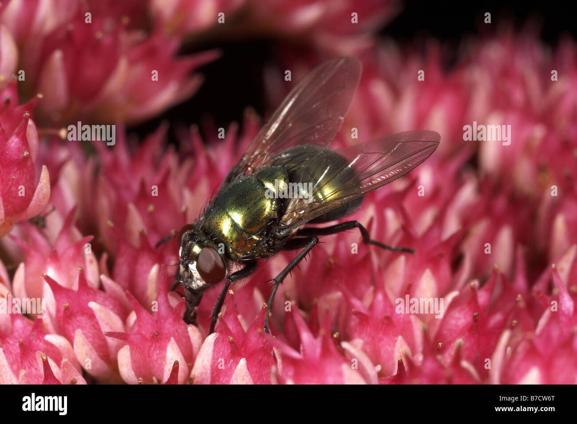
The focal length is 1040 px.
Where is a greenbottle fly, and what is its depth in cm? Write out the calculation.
Location: (293, 186)
Edge pixels: (184, 292), (360, 73)
Size in the image = √((360 - 184)² + (292 - 73)²) = 281 px
Physical size ≈ 1.2 cm
Depth = focal length × physical size / size in the image = 1040 × 1.2 / 281 = 4.4 cm
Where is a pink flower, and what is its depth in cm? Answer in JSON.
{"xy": [156, 340], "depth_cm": 4.0}
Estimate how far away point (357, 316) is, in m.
0.042
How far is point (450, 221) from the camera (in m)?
0.050
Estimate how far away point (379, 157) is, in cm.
4.3
